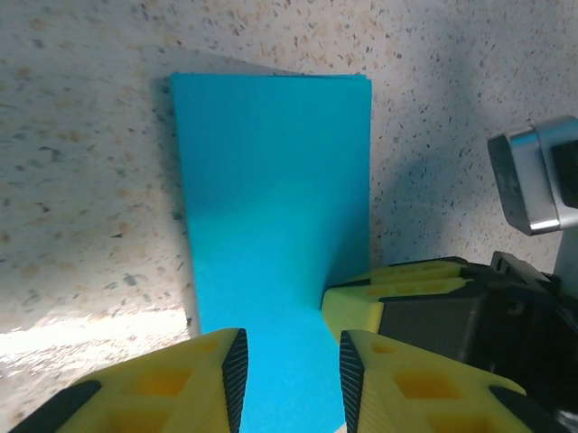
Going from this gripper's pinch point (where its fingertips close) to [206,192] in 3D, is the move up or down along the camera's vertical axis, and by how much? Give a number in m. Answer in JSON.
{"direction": "up", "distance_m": 0.043}

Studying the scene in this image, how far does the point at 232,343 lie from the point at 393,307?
80 millimetres

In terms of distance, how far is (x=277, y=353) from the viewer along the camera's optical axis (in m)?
0.163

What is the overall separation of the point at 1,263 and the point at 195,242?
56mm

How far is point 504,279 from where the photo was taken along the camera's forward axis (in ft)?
0.454

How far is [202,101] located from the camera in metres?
0.117

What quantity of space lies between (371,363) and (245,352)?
3.5cm

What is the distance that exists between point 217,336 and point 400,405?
4.3cm

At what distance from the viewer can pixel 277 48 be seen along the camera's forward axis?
5.11 inches

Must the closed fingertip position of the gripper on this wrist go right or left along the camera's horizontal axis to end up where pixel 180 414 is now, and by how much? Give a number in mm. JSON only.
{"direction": "left", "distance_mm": 18}

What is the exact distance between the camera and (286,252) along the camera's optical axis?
152mm

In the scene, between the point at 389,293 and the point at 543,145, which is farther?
the point at 389,293

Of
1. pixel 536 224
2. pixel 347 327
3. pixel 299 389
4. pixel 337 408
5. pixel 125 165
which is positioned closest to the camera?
pixel 125 165

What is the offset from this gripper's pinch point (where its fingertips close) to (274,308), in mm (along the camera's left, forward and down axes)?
(8, 62, 6)

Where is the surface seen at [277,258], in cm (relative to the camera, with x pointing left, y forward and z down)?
(0.5, 15.0, 1.8)

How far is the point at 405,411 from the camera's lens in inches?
2.15

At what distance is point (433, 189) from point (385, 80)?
76 mm

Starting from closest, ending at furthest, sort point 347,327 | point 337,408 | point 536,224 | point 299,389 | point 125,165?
point 125,165, point 536,224, point 347,327, point 299,389, point 337,408

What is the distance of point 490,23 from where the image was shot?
7.94 inches

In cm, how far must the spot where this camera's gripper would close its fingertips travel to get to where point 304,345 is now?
8.4

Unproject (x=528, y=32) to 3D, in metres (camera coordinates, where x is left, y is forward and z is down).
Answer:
(-0.157, 0.228, -0.120)

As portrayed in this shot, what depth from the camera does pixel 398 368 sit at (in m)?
0.068

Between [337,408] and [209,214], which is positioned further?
[337,408]

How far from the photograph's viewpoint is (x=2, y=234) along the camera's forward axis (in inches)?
3.76

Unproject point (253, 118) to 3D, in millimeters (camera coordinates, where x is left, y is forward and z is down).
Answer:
(13, 128, -36)

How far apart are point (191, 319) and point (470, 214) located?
195mm

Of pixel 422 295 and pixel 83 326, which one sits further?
pixel 422 295
